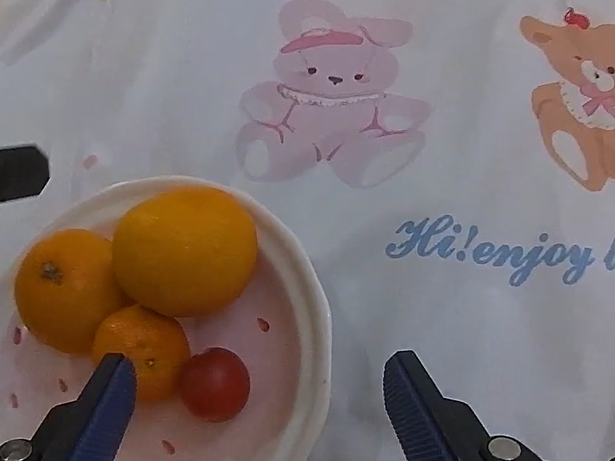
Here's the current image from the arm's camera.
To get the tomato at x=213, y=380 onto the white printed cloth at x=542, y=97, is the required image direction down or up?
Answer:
Up
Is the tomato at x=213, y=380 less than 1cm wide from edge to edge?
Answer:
No
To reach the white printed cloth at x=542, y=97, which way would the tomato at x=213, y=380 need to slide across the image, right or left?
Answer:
Right
